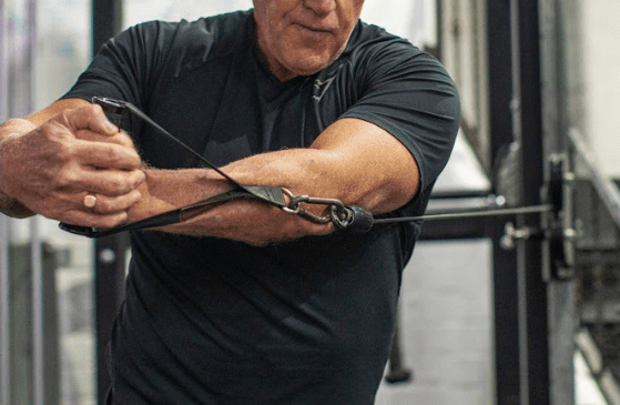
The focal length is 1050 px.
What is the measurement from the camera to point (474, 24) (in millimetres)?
4528

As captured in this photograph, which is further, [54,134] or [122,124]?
[122,124]

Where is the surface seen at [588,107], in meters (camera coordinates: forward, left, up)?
(5.22, -1.40, 0.48)

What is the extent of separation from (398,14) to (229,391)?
3.04 meters

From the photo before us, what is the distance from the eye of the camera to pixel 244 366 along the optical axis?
1255 millimetres

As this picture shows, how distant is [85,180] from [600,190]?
312 centimetres

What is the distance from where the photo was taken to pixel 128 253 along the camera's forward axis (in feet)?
12.2

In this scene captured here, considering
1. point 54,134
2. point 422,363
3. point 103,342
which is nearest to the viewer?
point 54,134

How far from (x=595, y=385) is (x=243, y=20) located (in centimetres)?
272

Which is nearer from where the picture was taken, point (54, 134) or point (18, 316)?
point (54, 134)

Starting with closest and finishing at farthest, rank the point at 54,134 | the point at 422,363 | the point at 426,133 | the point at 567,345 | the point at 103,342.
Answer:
the point at 54,134 → the point at 426,133 → the point at 567,345 → the point at 103,342 → the point at 422,363

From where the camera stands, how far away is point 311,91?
4.49ft

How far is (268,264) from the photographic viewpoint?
1271 mm

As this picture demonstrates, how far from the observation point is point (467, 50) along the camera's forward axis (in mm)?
6295

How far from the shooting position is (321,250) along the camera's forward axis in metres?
1.29

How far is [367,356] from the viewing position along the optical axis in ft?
4.35

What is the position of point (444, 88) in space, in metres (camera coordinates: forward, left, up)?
(1.34, -0.17, 0.15)

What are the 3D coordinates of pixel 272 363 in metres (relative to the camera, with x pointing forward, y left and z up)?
(1.26, 0.04, -0.19)

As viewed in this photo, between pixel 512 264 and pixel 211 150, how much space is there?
199 cm

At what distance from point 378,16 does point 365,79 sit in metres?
2.72

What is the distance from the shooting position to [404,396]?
427 cm

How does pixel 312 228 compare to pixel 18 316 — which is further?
pixel 18 316

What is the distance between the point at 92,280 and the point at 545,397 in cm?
177
